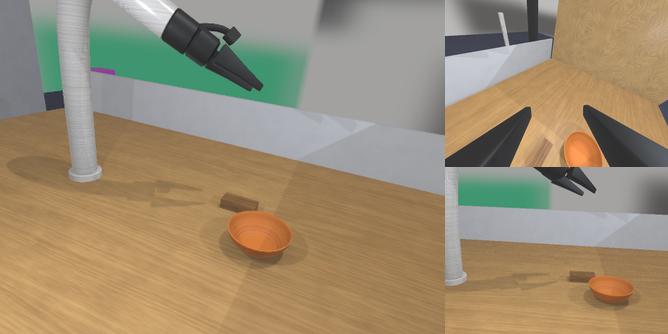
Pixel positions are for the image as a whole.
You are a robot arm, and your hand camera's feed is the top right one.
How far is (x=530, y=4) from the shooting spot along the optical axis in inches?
58.13

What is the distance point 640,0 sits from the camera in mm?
458

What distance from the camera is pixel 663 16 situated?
0.44 m

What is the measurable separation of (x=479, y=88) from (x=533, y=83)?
319 millimetres

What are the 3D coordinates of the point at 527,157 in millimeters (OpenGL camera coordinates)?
(-106, -267, -298)

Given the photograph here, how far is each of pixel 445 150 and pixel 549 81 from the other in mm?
546

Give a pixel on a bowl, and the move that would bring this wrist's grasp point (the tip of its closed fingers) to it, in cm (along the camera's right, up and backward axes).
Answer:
(582,151), offset (10.4, -24.2, -23.6)

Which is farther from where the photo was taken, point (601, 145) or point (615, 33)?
point (615, 33)

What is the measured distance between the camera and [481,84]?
0.50 m

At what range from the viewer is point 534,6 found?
1462 mm

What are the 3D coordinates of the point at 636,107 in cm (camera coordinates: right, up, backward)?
(56.3, -16.7, -58.0)

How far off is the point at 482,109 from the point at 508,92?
141 mm

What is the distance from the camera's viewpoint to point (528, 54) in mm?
698

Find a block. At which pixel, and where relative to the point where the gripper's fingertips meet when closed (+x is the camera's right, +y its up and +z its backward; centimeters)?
[540, 154], offset (-5.8, -21.5, -19.0)

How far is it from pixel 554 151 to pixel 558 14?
95.3 centimetres

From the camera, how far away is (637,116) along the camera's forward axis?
1.705 feet

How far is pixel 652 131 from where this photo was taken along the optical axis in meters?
0.46

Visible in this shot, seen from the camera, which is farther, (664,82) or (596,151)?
(664,82)
